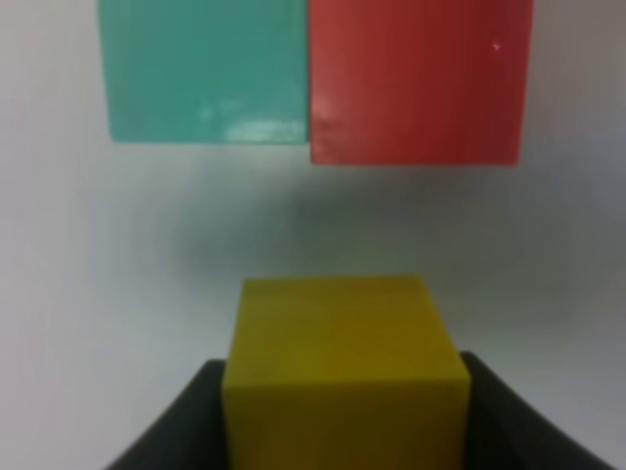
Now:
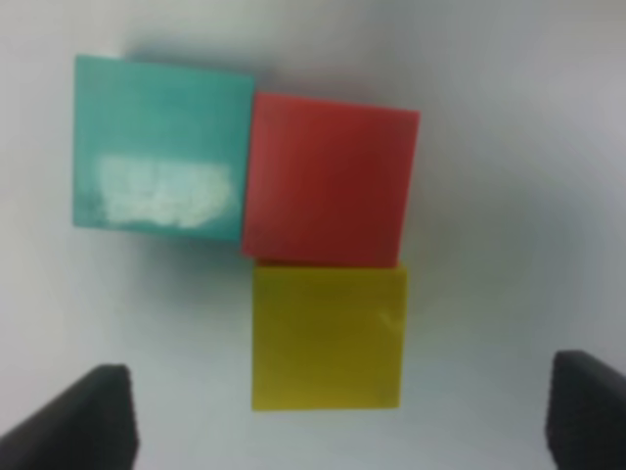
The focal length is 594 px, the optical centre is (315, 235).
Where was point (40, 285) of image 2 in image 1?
[99, 189]
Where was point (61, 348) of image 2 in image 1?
[132, 259]
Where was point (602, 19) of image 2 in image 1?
out of view
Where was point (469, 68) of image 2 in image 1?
out of view
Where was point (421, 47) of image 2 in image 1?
out of view
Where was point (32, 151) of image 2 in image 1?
[64, 30]
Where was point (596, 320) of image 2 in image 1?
out of view
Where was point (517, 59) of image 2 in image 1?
out of view
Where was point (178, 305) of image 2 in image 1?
[251, 199]
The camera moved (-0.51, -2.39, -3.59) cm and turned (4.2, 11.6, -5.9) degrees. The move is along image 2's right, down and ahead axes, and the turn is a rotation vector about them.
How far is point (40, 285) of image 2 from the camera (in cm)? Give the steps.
Match in image 1: (99, 189)
Lens distortion: small
Corrected for the turn = (99, 189) rotated by (-4.2, -11.6, 5.9) degrees = (-44, 200)
Disparity in y = 200 - 285 = -85 px
Pixels from centre = 200 - 235 = -35 px
Depth = (focal length × move down - pixels from centre × move ahead) / disparity = (594 × (-2.39) - (-35) × (-3.59)) / (-85) = (-1419.66 - 125.65) / (-85) = -1545.31 / (-85) = 18.2 cm
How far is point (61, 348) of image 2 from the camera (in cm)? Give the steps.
Match in image 1: (132, 259)
Lens distortion: small
Corrected for the turn = (132, 259) rotated by (-4.2, -11.6, 5.9) degrees = (-16, 280)
Disparity in x = -16 - 61 = -77 px
Pixels from centre = -16 - 315 = -331 px
Depth = (focal length × move right - pixels from centre × move ahead) / disparity = (594 × (-0.51) - (-331) × (-3.59)) / (-77) = (-302.94 - 1188.29) / (-77) = -1491.23 / (-77) = 19.4 cm
